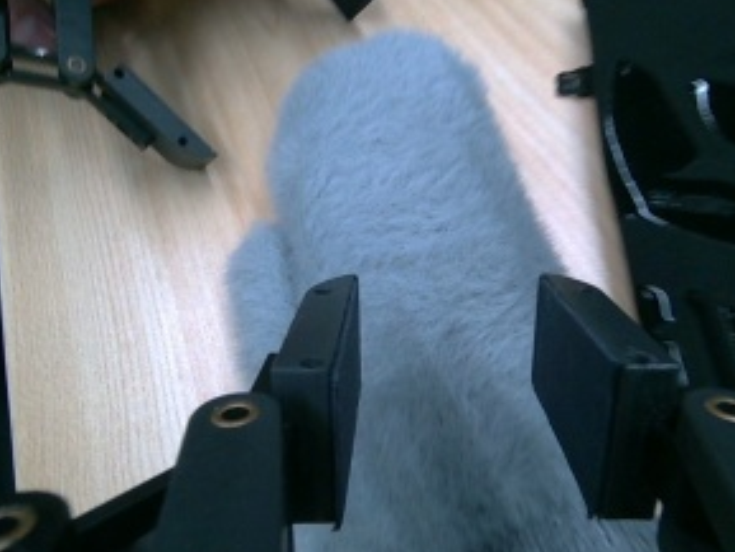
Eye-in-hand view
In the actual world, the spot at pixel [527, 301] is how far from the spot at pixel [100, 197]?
Looks like 156 millimeters.
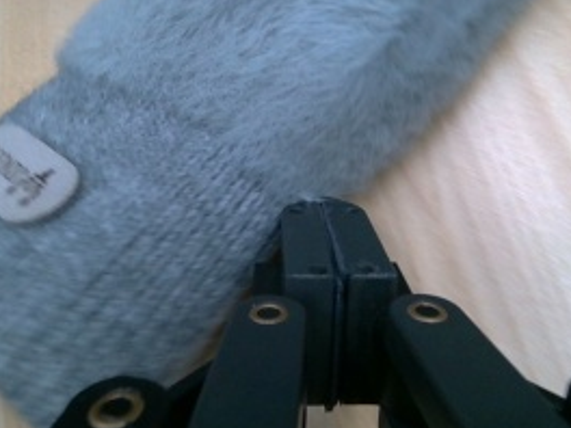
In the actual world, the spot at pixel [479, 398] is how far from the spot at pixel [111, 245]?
Looks like 75 millimeters.
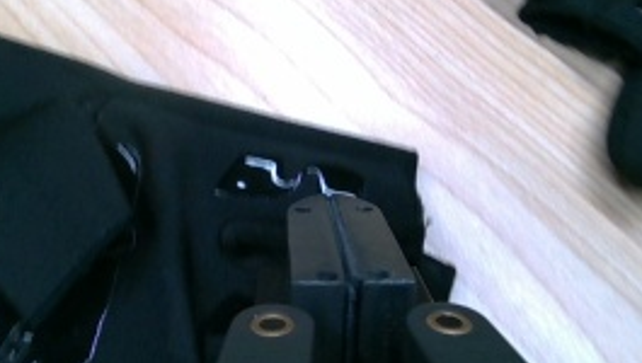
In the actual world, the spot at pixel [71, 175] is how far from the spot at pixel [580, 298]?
Looks like 115 millimeters.
